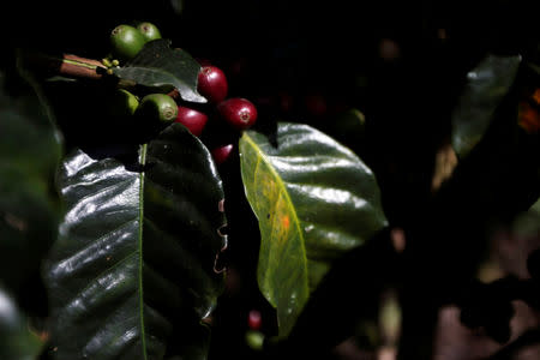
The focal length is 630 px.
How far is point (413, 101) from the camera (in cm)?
31.6
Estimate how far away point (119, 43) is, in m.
0.230
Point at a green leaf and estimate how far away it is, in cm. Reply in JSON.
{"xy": [305, 209], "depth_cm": 26.1}
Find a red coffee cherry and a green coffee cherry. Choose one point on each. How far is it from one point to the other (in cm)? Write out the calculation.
Red coffee cherry: pixel (238, 112), depth: about 24.2 cm
Green coffee cherry: pixel (159, 107), depth: about 21.8 cm
Gap in the image plane: about 2.6 cm
Depth gap = 24.2 - 21.8 = 2.4 cm
Straight-line distance = sqrt(gap in the image plane^2 + depth gap^2) = sqrt(2.6^2 + 2.4^2) = 3.5 cm
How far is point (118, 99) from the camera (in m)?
0.220
